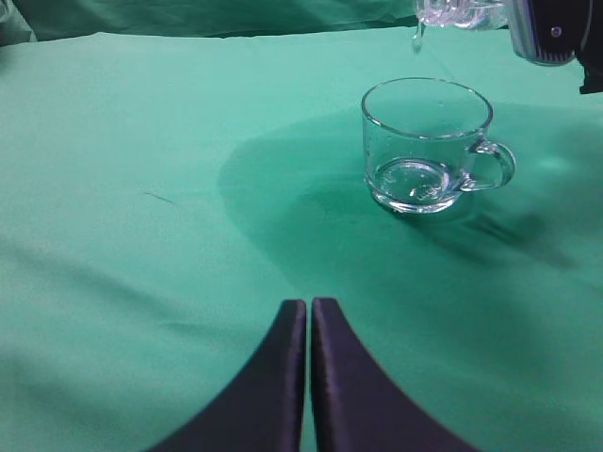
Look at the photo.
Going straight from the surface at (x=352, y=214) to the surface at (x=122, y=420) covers 20cm.
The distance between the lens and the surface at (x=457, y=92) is 35cm.
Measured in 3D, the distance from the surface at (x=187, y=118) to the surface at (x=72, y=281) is 22cm.
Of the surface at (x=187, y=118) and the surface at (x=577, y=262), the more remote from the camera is the surface at (x=187, y=118).
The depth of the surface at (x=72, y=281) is 31cm.
